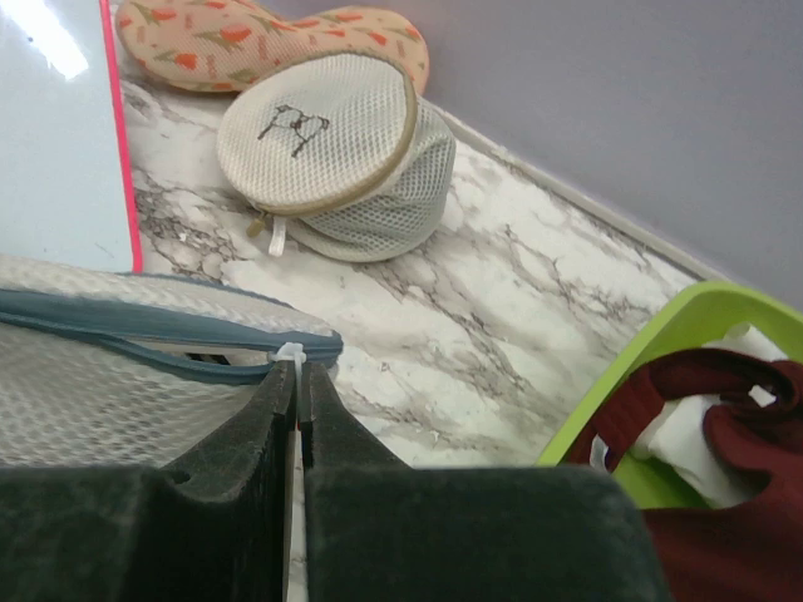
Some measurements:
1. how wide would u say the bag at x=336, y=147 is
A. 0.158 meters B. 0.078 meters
A. 0.158 meters
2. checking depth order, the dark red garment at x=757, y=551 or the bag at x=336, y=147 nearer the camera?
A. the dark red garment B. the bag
A. the dark red garment
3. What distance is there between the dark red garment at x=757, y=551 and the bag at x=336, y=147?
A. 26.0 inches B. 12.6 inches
B. 12.6 inches
